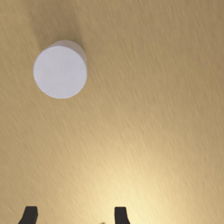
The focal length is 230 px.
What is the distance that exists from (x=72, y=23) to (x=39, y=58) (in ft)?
0.223

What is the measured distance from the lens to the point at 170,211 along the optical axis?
33.5 centimetres

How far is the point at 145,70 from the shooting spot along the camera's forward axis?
258mm

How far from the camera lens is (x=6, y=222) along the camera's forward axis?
1.036 ft

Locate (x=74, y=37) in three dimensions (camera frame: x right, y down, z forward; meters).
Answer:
(-0.039, -0.077, 0.237)

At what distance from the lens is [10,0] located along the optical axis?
218mm

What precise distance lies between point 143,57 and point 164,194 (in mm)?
189

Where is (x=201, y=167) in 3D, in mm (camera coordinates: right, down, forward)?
(115, 72, 312)

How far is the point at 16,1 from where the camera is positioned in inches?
8.63

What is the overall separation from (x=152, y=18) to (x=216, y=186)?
235 millimetres

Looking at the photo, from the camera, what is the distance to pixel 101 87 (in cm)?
25.9

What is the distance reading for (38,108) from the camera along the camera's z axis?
0.261m

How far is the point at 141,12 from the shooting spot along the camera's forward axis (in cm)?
23.6
